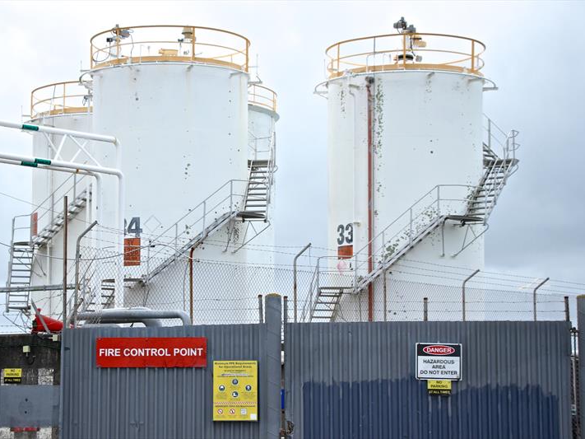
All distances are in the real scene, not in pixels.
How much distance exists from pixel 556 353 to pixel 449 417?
209 centimetres

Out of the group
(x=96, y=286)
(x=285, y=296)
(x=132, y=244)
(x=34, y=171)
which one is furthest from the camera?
(x=34, y=171)

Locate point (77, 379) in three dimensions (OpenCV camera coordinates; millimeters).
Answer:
(-3767, 2800, 20311)

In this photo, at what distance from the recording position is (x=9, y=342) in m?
21.2

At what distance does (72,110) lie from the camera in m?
45.3

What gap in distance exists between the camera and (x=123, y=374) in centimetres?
2016

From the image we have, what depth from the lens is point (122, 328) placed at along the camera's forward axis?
801 inches

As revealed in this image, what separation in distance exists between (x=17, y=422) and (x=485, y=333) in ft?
27.8

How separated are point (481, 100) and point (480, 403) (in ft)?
65.8

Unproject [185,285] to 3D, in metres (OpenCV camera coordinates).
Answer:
(-3.21, 1.97, 34.74)

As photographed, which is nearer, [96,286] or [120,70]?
[96,286]

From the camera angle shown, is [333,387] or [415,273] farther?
[415,273]

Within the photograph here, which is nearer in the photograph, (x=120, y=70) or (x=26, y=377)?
(x=26, y=377)

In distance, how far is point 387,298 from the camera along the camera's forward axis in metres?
36.2

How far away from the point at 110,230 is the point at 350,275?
900 cm

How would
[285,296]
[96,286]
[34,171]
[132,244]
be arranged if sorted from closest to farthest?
[285,296] < [96,286] < [132,244] < [34,171]

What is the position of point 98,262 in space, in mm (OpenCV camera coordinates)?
(-5378, 1185, 32069)

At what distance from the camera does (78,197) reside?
41278 millimetres

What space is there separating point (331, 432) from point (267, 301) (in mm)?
2463

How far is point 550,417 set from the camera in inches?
763

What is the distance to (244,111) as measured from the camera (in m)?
36.9

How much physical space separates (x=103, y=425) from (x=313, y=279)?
48.3 ft

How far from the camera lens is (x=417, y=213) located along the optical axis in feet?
120
